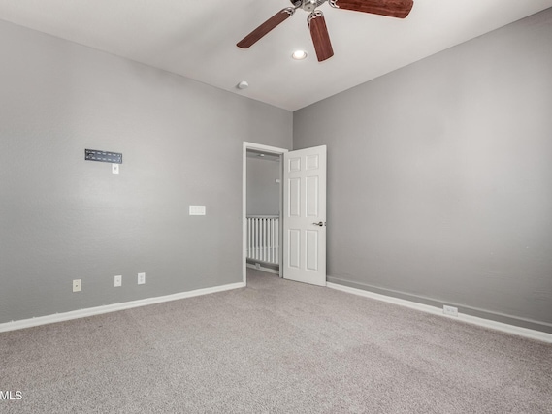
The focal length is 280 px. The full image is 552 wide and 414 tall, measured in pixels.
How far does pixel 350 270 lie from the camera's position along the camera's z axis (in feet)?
13.2

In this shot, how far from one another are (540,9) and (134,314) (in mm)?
4780

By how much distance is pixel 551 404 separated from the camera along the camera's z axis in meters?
1.67

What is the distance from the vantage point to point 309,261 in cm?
440

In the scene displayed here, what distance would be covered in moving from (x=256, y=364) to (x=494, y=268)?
245 centimetres

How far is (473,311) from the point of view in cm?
293

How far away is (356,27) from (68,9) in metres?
2.56

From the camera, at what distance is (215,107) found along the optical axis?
3935 mm

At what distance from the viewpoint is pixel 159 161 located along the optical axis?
11.2 feet

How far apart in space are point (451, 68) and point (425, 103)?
397 mm

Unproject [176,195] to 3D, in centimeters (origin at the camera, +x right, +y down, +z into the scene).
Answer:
(-128, -15, 355)

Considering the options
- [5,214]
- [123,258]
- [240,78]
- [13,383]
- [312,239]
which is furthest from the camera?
[312,239]

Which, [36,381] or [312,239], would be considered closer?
[36,381]

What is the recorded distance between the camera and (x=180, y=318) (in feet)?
9.35

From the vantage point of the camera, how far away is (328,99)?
171 inches

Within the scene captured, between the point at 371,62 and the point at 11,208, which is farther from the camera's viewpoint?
the point at 371,62

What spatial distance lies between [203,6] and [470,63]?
8.81ft

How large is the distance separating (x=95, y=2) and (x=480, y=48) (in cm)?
361

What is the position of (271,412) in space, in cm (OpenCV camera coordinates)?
(-3, 110, 152)

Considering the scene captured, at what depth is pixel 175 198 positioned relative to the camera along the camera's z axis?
3.54 metres

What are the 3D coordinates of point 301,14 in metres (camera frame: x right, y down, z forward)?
(0.22, -1.69, 2.49)

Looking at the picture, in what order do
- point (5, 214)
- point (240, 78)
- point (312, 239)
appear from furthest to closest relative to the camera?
point (312, 239) → point (240, 78) → point (5, 214)

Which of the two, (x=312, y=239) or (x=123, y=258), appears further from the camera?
(x=312, y=239)
